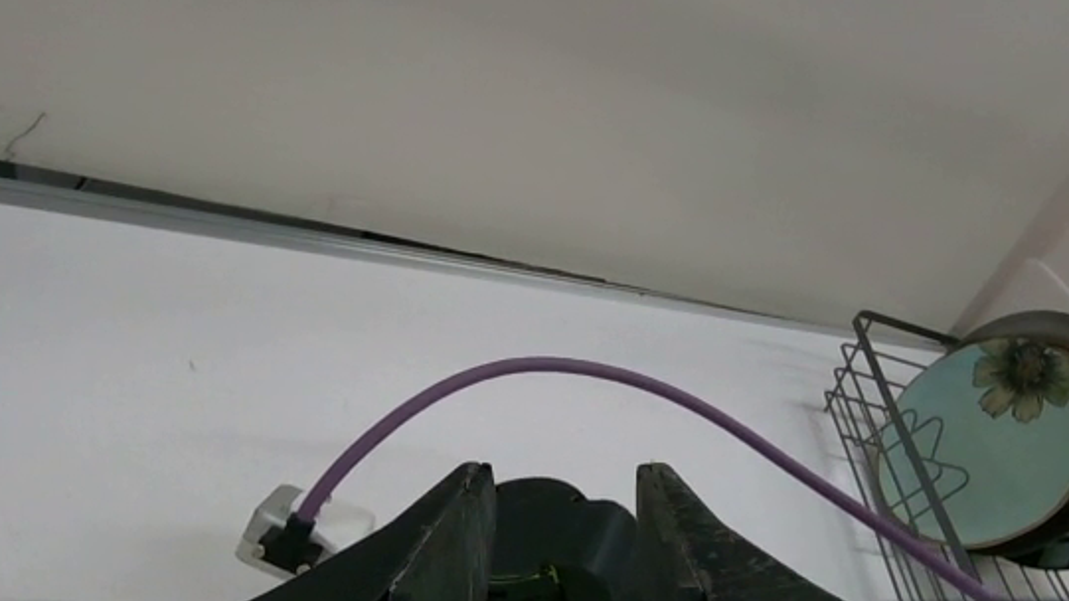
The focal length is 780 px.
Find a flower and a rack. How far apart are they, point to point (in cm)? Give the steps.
Flower: at (1024, 370), depth ≈ 67.2 cm
Rack: at (878, 433), depth ≈ 76.7 cm
Difference across the image ≈ 11.2 cm
Depth difference = 76.7 - 67.2 = 9.5 cm
Straight-line distance = √(difference across the image² + depth difference²) = √(11.2² + 9.5²) = 14.7 cm
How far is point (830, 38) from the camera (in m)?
0.70
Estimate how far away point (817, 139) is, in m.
0.78
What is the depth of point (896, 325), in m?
0.86
